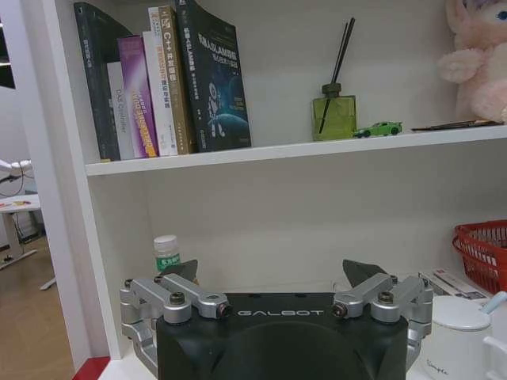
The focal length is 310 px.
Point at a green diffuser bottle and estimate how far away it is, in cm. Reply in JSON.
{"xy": [335, 116], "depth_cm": 66.4}
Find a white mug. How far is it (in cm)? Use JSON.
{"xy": [460, 344], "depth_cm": 40.4}
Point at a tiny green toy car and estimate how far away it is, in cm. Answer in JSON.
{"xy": [384, 128], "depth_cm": 47.6}
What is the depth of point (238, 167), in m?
0.635
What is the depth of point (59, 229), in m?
0.753
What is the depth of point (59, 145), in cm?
72.0
